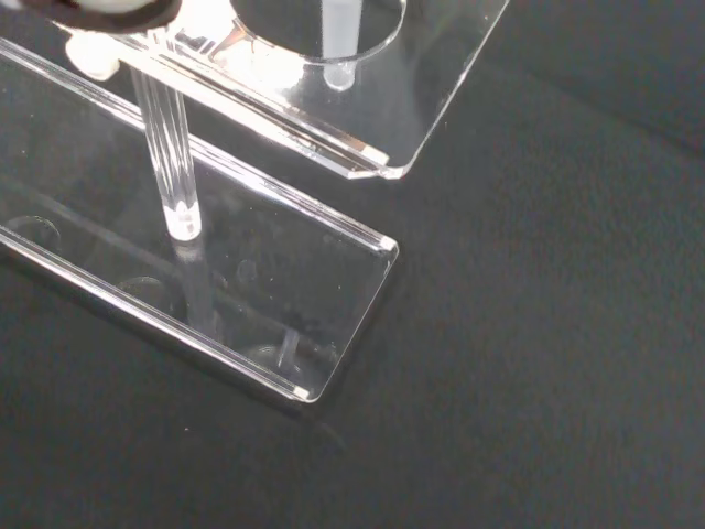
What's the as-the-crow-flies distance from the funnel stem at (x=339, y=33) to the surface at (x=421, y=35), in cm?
2.1 cm.

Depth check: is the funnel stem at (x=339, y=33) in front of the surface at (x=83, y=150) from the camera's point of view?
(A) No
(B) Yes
(B) Yes

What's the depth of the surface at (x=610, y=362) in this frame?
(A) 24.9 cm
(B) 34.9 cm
(B) 34.9 cm

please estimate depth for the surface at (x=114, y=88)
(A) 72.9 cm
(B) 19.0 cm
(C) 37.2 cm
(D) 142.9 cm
(C) 37.2 cm

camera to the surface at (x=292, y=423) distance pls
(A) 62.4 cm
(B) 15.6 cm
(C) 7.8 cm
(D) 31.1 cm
(D) 31.1 cm

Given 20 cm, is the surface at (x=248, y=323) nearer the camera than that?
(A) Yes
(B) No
(B) No

